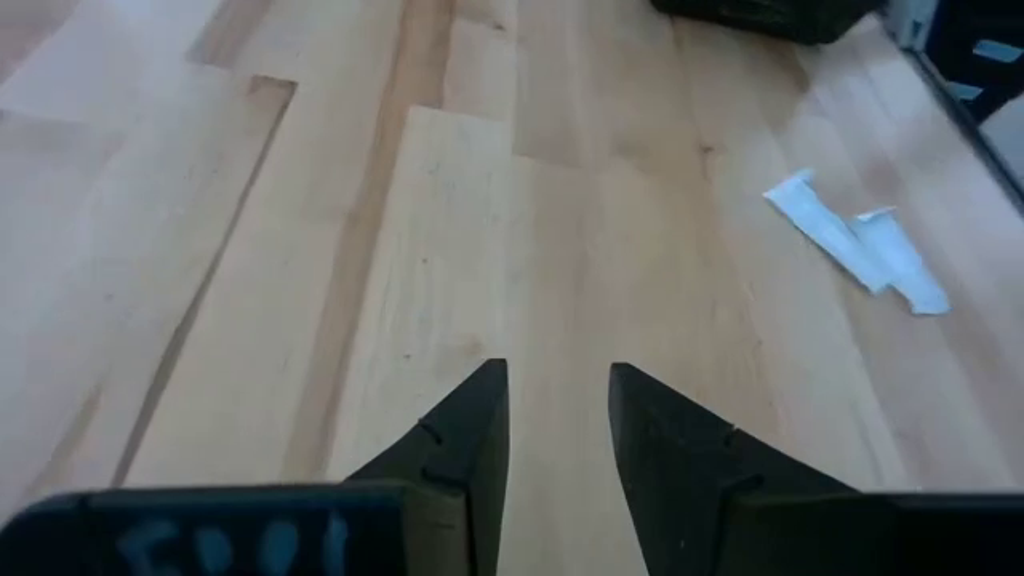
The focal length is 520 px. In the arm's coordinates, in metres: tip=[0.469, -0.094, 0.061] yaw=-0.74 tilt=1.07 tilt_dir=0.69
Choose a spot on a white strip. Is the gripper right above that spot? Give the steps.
White strip: at (794, 199)
Spot straight below the gripper: (518, 457)
Error right in the image ~ 0.124 m
Error up in the image ~ 0.124 m
Image right, in the arm's axes = (cos(yaw), sin(yaw)) = (cos(-0.74), sin(-0.74)) = (0.738, -0.674)
Image up, in the arm's axes = (-sin(yaw), cos(yaw)) = (0.674, 0.738)
Move = error right * image right + error up * image up = 0.124 * (0.738, -0.674) + 0.124 * (0.674, 0.738) = (0.175, 0.008) m
New position = tip + move = (0.469, -0.094) + (0.175, 0.008) = (0.644, -0.086) m
Distance to move = sqrt(0.175**2 + 0.008**2) = 0.175 m
Lined up (within 0.02 m)? 0.175 >= 0.02, so no
